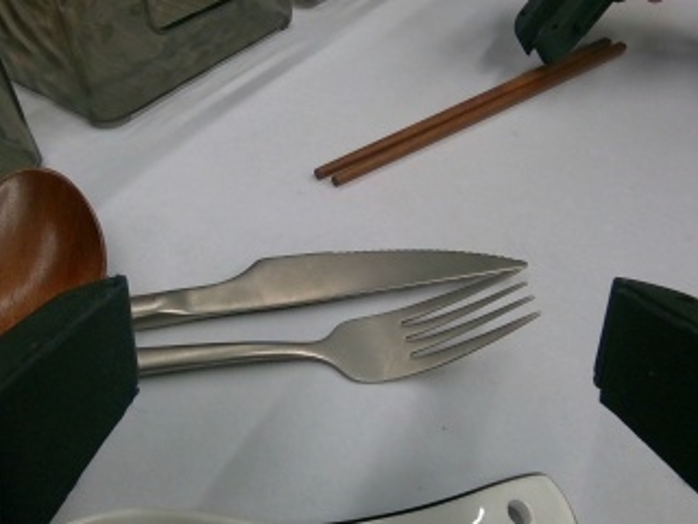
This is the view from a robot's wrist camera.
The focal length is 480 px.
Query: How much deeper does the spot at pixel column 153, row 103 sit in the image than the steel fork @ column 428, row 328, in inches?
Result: 2.4
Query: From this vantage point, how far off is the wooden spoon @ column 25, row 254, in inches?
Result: 5.4
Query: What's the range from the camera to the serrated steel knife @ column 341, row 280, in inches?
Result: 6.4
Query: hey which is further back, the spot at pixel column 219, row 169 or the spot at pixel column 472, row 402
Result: spot at pixel column 219, row 169
